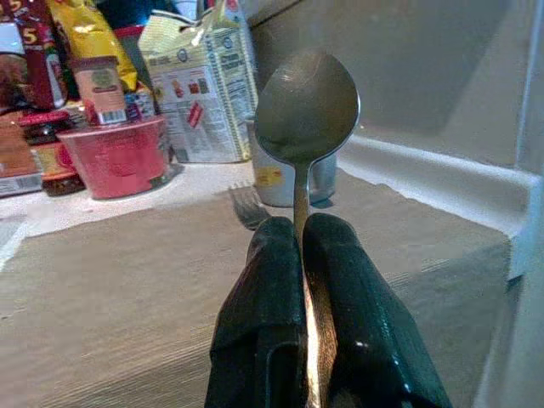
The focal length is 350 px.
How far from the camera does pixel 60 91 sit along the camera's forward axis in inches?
18.67

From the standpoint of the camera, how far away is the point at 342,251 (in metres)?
0.07

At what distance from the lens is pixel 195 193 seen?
1.285 ft

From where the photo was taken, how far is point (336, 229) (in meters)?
0.09

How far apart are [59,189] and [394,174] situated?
420mm

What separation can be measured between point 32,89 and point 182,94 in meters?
0.20

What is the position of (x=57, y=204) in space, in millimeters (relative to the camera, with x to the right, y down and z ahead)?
(-266, 3, 423)

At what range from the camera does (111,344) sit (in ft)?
0.56

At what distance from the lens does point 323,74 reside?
12.9 cm

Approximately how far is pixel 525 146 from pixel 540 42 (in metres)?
0.06

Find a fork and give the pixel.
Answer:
(247, 206)

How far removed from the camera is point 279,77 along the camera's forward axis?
0.13m

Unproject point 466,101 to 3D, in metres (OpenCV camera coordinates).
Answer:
(0.143, -0.074, 0.248)

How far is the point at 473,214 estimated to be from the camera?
0.24 metres

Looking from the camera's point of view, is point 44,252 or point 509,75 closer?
point 509,75

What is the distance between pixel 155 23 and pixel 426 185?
437mm

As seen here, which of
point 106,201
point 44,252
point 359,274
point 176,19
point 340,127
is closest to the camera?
point 359,274

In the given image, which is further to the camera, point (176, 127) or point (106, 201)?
point (176, 127)
